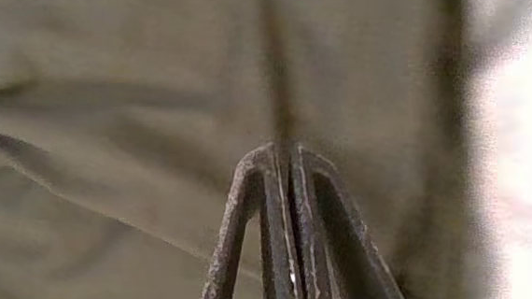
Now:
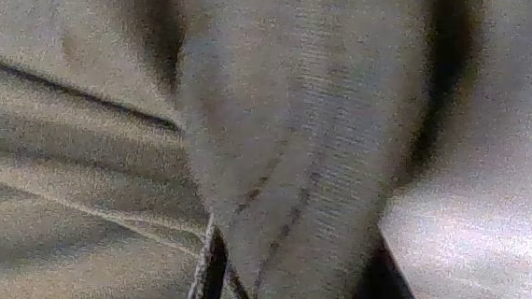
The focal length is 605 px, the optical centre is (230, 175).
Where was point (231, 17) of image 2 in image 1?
[388, 87]
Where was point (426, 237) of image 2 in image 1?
[492, 197]
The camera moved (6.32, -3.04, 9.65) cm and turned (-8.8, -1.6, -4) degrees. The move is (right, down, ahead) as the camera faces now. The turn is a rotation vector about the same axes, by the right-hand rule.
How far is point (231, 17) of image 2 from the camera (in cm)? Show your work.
Same point in image 1: (388, 87)
Lens distortion: small
With the camera's turn undone = (388, 87) rotated by (8.8, 1.6, 4) degrees = (421, 1)
Parallax in x = 421 - 231 = 190 px
Pixels from centre = 421 - 230 = 191 px
Depth = (focal length * move right - pixels from centre * move ahead) / parallax = (605 * 6.32 - 191 * 9.65) / 190 = (3823.6 - 1843.15) / 190 = 1980.45 / 190 = 10.4 cm
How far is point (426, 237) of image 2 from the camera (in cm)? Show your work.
Same point in image 1: (492, 197)
Lens distortion: small
With the camera's turn undone = (492, 197) rotated by (8.8, 1.6, 4) degrees = (514, 123)
Parallax in y = 123 - 237 = -114 px
Pixels from centre = 123 - 175 = -52 px
Depth = (focal length * move down - pixels from centre * move ahead) / parallax = (605 * (-3.04) - (-52) * 9.65) / (-114) = (-1839.2 - (-501.8)) / (-114) = -1337.4 / (-114) = 11.7 cm
